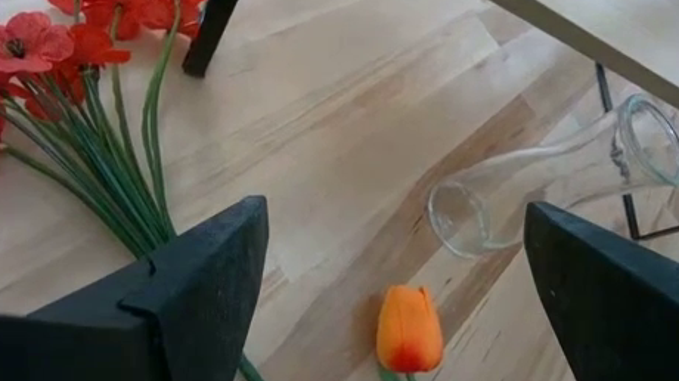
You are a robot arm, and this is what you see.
From the camera's view, is it untrue that the orange flower at (408, 324) is not to the right of the vase? Answer in JSON.
Answer: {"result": "no"}
With a gradient filter shading the lower part of the frame, which of the orange flower at (408, 324) or the vase receives heavier shading? Answer in JSON.
Answer: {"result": "the orange flower"}
If this image were mirrored top-to-bottom, would the vase then be to the left or right of the orange flower at (408, 324)? Answer in JSON.
Answer: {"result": "right"}
If the gripper ignored the item closer to the image's bottom edge, which of the orange flower at (408, 324) or the vase would it pick? Answer in JSON.
Answer: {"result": "the vase"}
